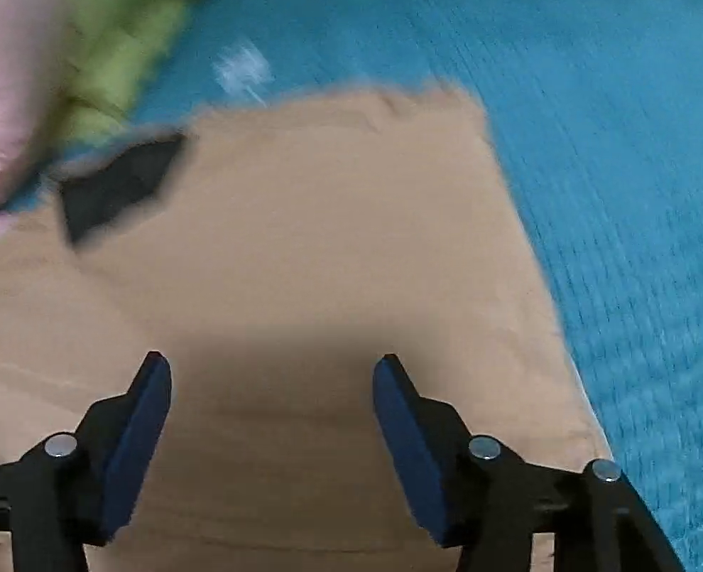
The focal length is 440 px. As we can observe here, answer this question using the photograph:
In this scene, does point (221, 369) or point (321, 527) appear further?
point (221, 369)

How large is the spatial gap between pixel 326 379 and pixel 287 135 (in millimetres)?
157

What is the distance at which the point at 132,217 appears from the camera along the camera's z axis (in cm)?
25.4

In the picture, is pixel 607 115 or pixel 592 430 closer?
pixel 592 430

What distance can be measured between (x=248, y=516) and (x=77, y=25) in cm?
40.0

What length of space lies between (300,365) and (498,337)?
8.2 cm

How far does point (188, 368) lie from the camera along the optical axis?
19.3 cm

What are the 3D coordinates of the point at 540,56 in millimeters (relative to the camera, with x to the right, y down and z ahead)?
(143, -157, 262)

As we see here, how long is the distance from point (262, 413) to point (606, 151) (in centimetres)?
23.3

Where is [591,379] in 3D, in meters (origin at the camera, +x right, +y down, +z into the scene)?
(0.110, 0.043, 0.173)

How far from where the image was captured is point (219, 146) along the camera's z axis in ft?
0.873

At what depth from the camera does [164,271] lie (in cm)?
23.0

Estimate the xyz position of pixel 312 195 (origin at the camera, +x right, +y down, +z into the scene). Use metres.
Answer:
(-0.020, -0.048, 0.232)

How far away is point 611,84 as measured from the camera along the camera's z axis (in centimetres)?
23.8

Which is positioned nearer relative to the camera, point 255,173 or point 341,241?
point 341,241

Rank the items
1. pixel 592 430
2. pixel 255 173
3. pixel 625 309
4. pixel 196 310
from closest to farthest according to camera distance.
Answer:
pixel 592 430
pixel 625 309
pixel 196 310
pixel 255 173

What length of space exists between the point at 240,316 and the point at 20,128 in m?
0.262

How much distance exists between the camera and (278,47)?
0.327 metres

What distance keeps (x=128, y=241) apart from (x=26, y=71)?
19.0 cm

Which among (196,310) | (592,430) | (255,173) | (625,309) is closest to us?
(592,430)

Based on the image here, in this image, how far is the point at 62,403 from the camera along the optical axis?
0.193 metres

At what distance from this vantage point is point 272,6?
367mm

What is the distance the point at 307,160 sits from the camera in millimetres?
243
